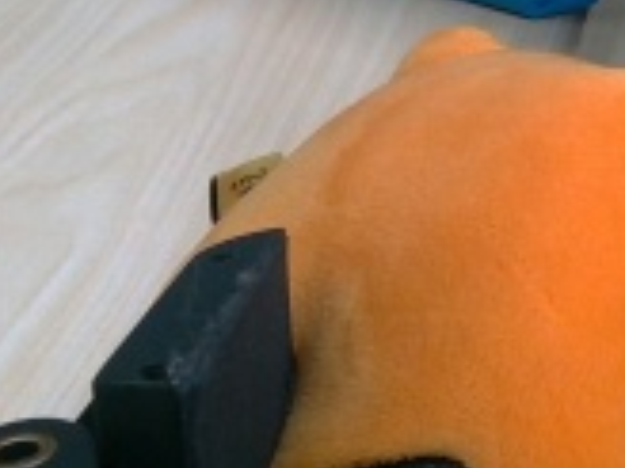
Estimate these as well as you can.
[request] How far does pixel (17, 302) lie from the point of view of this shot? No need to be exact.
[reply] ~8 inches.
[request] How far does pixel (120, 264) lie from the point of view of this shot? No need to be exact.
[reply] ~8 inches.
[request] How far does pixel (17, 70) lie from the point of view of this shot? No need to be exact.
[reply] ~10 inches.
